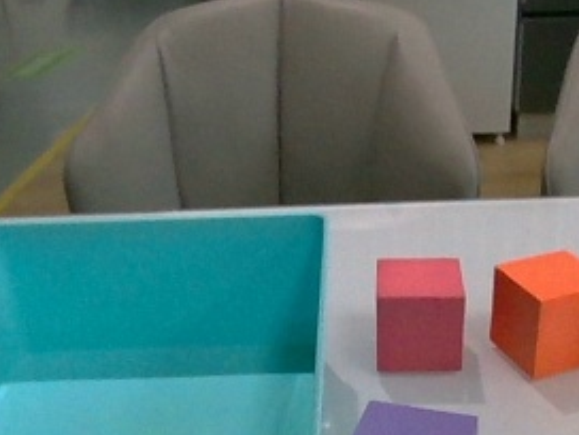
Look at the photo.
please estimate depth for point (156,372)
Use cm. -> Depth: 59.1 cm.
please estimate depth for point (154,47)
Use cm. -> Depth: 105.7 cm.
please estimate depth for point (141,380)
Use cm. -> Depth: 58.4 cm.
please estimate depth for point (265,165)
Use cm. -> Depth: 107.1 cm.
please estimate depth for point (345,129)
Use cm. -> Depth: 102.7 cm.
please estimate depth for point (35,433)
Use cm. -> Depth: 53.7 cm.
